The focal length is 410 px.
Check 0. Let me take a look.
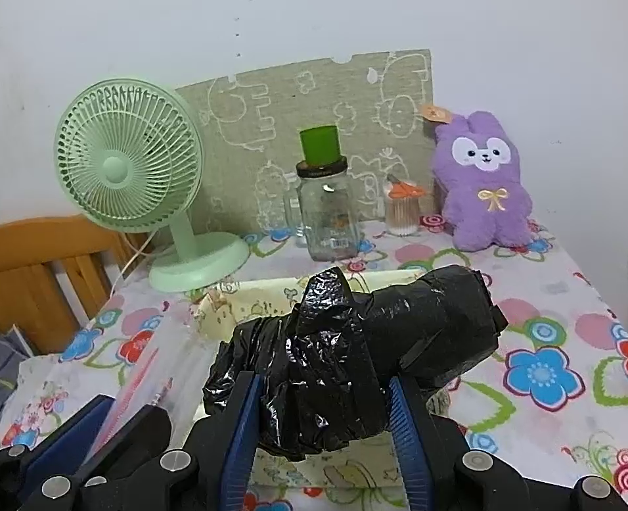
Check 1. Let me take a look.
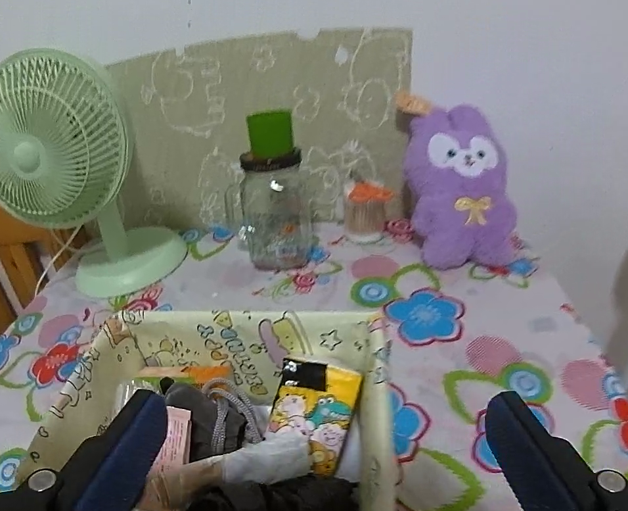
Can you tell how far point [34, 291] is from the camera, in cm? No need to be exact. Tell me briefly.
Estimated at 67cm.
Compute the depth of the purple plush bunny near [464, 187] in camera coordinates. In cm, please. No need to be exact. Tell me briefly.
45cm, roughly.
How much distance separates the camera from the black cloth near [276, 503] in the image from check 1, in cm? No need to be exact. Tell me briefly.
It's 18cm away.
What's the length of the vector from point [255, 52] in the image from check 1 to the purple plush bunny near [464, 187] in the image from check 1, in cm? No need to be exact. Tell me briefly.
Around 33cm.
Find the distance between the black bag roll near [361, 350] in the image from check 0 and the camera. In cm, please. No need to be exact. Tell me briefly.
11cm.
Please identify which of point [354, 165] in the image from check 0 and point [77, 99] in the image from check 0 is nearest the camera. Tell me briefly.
Point [77, 99] in the image from check 0.
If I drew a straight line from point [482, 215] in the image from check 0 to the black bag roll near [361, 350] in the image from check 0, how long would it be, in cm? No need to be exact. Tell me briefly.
approx 47cm
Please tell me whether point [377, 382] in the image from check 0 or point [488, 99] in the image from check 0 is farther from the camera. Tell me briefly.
Farther: point [488, 99] in the image from check 0
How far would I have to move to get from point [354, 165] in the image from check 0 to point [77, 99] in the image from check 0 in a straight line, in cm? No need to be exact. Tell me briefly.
They're about 44cm apart.
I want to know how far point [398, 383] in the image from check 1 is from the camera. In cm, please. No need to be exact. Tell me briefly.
32cm or so.
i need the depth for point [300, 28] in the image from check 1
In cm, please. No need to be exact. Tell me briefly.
About 48cm.
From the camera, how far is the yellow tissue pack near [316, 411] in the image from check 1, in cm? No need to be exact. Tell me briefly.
24cm.
